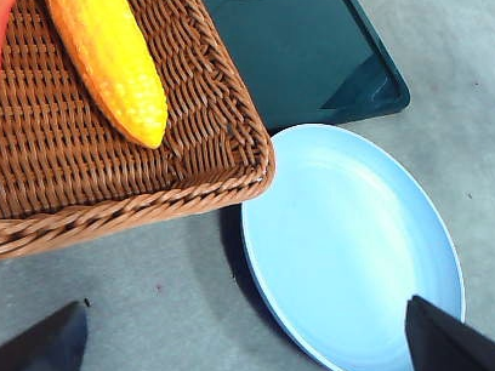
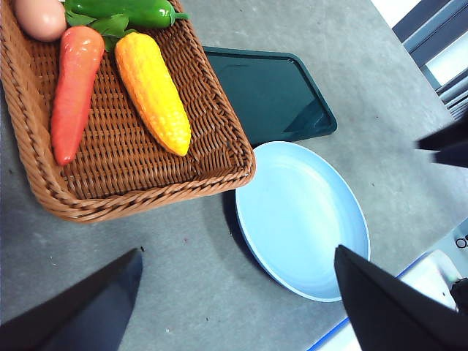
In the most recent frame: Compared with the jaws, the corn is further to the left in the image.
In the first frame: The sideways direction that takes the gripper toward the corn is left.
